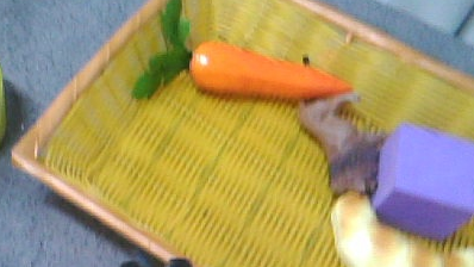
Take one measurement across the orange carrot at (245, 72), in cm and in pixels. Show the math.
Physical size ≈ 13.4 cm
Edges: (190, 61), (344, 92)
Size in the image = √((344 − 190)² + (92 − 61)²) = 157 px
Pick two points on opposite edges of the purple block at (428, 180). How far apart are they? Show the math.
Physical size ≈ 7.9 cm
Edges: (416, 233), (441, 131)
Size in the image = √((441 − 416)² + (233 − 131)²) = 105 px
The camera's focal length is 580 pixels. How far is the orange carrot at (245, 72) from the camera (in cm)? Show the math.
Depth = focal length × physical size / size in the image = 580 × 13.4 / 157 = 49.5 cm
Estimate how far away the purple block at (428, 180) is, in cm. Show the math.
Depth = focal length × physical size / size in the image = 580 × 7.9 / 105 = 43.6 cm
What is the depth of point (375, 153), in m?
0.46
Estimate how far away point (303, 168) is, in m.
0.48
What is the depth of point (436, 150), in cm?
43.4
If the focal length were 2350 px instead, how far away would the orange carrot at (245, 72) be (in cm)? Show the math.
Depth = focal length × physical size / size in the image = 2350 × 13.4 / 157 = 200.6 cm
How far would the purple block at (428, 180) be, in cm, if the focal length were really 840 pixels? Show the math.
Depth = focal length × physical size / size in the image = 840 × 7.9 / 105 = 63.2 cm
